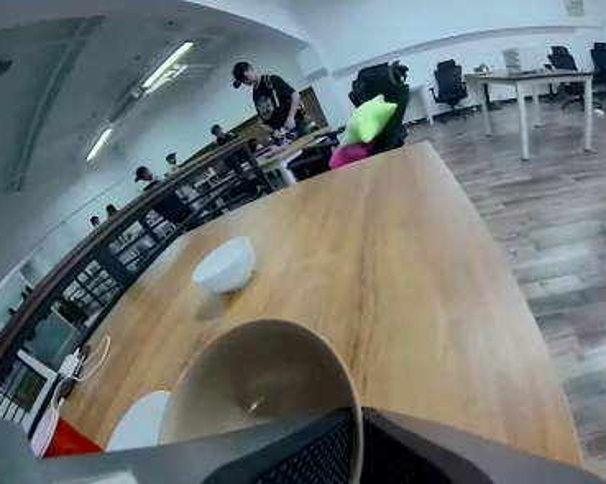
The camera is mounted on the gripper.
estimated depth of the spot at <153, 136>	5573 mm.
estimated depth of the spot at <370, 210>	384 mm.
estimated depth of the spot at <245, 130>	5568 mm.
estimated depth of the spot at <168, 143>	5668 mm.
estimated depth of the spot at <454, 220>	262 mm.
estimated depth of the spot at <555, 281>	763 mm.
